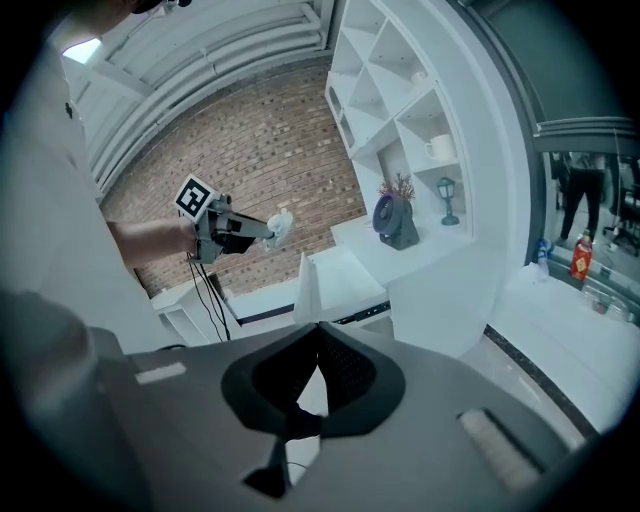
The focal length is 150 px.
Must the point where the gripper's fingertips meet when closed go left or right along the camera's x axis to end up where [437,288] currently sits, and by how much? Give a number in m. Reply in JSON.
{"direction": "right", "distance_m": 0.369}

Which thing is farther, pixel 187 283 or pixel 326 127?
pixel 187 283

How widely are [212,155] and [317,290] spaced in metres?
1.562

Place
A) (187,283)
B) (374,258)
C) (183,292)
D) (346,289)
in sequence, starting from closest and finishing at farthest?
(374,258) → (346,289) → (183,292) → (187,283)

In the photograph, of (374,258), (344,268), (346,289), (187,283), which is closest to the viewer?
(374,258)

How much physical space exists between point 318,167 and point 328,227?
56.2cm

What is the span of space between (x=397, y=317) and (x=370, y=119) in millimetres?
1181

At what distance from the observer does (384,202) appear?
55.0 cm

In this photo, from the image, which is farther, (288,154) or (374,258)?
(288,154)

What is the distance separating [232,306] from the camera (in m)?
1.562

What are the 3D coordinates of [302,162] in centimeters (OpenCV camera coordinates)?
(-16.1, -78.8, 123.8)

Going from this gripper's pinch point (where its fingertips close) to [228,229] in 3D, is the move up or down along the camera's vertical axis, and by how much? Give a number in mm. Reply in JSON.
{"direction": "up", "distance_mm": 90}

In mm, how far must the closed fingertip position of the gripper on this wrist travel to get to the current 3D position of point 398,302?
381

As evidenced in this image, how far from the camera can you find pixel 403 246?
0.484 meters

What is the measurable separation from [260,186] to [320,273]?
99.6cm

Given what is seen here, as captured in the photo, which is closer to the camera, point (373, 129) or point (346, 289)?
point (346, 289)

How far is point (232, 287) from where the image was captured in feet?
5.012

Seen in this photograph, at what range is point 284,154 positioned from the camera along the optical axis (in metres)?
1.203

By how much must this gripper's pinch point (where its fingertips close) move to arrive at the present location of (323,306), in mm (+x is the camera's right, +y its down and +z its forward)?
(19, 167, 464)

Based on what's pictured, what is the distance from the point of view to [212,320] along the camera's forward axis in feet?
3.913

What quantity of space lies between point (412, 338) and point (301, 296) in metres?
0.429

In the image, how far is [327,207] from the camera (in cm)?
137.4

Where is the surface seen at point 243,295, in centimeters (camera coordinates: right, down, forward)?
(-86.0, 50.6, 154.7)

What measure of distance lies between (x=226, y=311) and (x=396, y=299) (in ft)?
5.662

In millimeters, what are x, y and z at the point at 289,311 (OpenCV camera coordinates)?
(-350, 692, 1620)

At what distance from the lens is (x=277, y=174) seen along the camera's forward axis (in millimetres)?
1249

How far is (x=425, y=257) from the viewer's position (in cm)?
39.6
